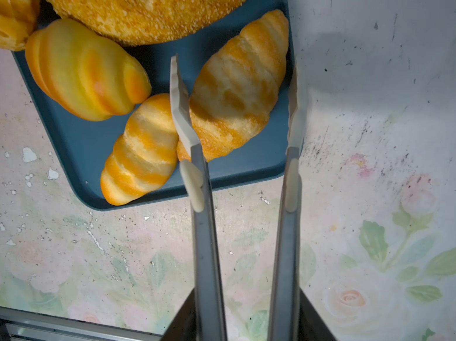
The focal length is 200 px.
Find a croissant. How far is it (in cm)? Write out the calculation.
Location: (83, 69)
Endpoints: (59, 103), (110, 40)
Size in pixels = sqrt((110 - 59)**2 + (103 - 40)**2) = 81 px
True size ~ 6.0 cm
Distance = focal length * true size / size in pixels = 200 * 6.0 / 81 = 14.8 cm
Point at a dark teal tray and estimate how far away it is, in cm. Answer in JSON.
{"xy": [255, 162], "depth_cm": 21.2}
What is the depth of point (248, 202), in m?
0.23
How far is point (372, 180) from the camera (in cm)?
20.5
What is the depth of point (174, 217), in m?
0.24
